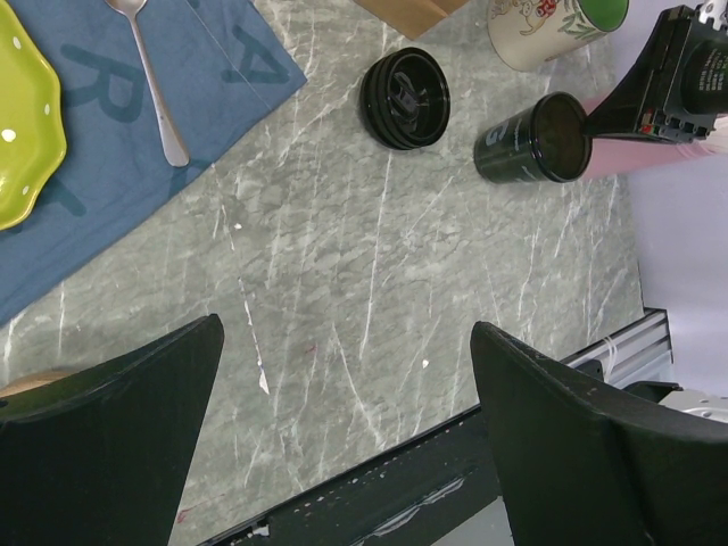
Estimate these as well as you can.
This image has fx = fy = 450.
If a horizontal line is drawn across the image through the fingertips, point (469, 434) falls below it.
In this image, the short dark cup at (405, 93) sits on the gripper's right.
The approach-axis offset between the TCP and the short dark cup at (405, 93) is 33 cm.
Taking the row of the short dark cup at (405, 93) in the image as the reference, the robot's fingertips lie below it.
